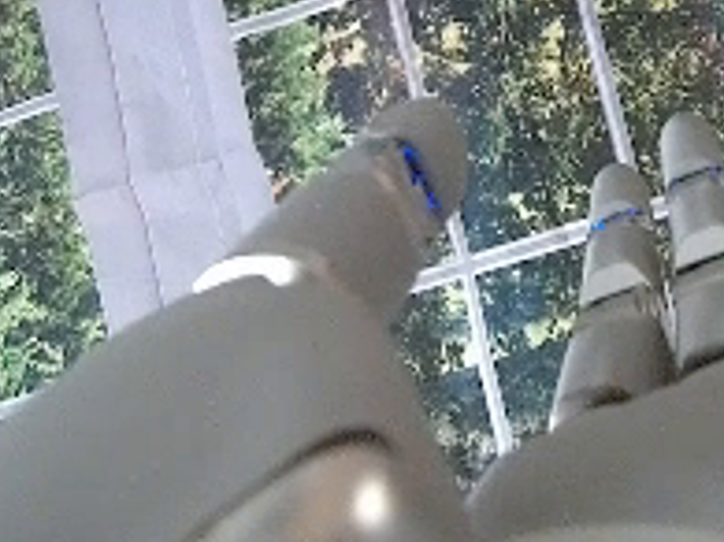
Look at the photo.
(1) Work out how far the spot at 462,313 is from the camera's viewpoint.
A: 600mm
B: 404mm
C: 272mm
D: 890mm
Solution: A
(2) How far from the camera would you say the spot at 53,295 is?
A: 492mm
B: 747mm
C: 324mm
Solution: B
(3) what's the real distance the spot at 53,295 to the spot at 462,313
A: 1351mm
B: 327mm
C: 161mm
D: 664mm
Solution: B
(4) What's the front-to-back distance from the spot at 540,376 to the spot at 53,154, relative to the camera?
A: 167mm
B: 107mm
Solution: A
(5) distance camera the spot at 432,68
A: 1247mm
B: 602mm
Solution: B
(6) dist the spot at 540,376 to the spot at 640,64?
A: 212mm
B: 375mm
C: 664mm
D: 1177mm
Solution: A
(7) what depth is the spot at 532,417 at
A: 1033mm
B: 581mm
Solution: B
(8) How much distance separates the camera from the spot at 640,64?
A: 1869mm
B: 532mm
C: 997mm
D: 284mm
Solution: B
